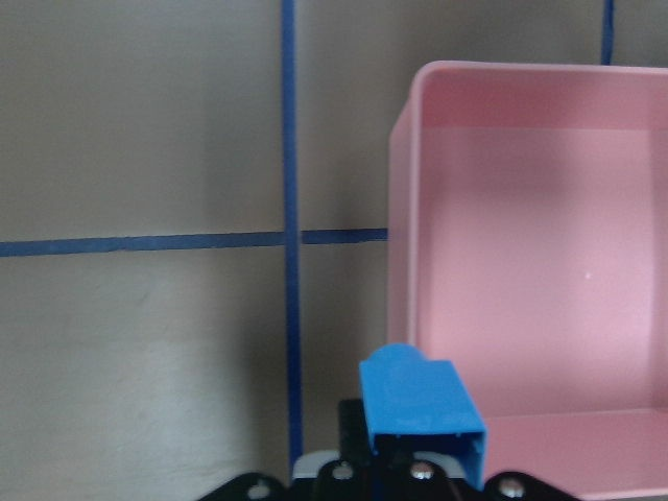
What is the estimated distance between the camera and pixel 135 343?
351 mm

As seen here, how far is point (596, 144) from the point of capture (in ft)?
1.239

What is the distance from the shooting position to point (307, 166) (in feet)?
1.177

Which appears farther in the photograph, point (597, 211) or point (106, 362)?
point (597, 211)

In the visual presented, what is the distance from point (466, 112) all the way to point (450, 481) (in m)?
0.277

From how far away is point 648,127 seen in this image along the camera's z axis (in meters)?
0.377

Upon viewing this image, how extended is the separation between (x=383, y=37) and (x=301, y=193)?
13.2 cm

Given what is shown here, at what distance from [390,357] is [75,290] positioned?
28.0 cm

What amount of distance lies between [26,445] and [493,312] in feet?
1.168

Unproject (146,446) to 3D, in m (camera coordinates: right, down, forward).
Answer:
(-0.139, 0.142, 0.353)

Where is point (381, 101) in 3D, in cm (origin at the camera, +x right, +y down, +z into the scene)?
(3.4, -11.3, 36.3)

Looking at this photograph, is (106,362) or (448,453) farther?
(106,362)

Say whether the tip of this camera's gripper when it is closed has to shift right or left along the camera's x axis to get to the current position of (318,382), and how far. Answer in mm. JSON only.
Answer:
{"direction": "left", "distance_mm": 26}

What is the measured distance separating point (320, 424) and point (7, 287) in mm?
246

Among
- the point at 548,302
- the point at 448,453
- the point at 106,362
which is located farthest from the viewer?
the point at 548,302

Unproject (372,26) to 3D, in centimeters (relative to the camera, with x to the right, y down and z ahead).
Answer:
(2.6, -16.8, 36.1)

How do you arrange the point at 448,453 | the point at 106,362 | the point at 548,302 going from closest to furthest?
the point at 448,453 → the point at 106,362 → the point at 548,302

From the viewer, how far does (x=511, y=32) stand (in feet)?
1.217

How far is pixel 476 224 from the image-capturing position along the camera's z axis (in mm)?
370

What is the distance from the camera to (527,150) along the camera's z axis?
1.222ft

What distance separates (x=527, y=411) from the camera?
0.378 meters

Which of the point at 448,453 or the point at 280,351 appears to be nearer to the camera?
the point at 448,453

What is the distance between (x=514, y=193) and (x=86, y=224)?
31.8 cm

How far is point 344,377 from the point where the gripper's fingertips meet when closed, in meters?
0.209

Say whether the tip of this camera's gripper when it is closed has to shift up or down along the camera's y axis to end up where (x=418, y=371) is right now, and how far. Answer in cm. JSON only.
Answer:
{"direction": "up", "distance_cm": 2.2}

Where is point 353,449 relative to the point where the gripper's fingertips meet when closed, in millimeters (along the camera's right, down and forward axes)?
(-8, -6, -34)

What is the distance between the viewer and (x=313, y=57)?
0.357 metres
